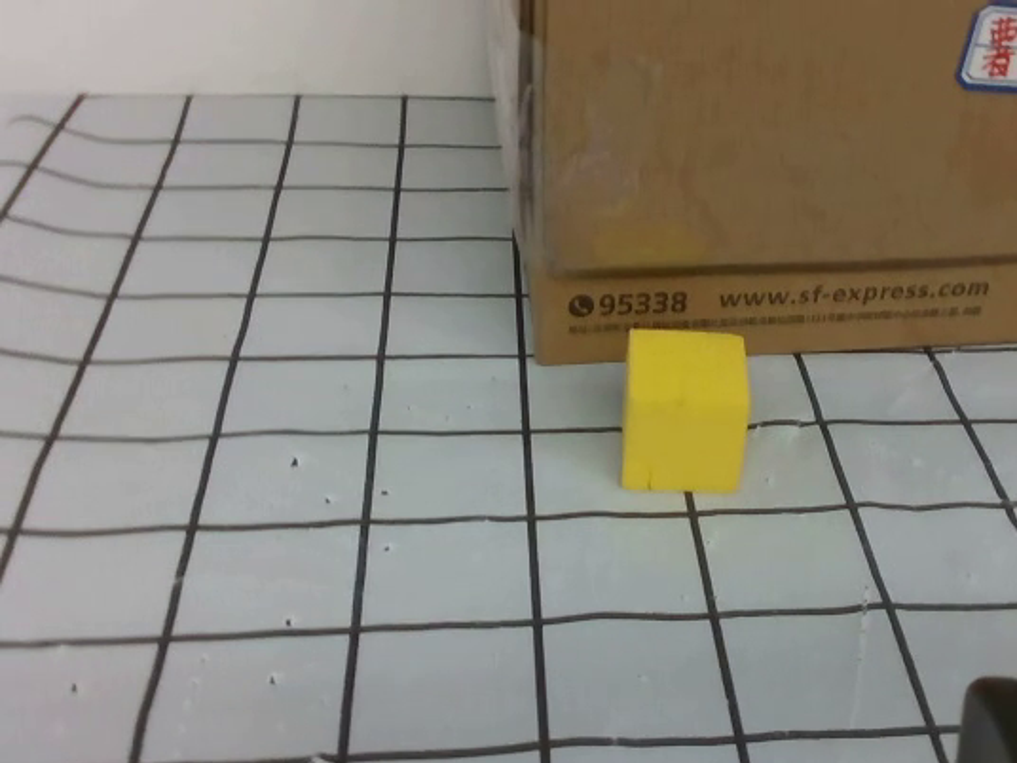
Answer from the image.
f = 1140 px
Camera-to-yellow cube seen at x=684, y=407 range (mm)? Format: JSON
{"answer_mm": 334}

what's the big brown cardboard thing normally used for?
packing and shipping goods

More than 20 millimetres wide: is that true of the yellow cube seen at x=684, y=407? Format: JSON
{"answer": true}

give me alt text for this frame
A yellow block sits in front of a brown cardboard box on a white surface with dark grid lines.

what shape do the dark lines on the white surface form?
a grid of squares

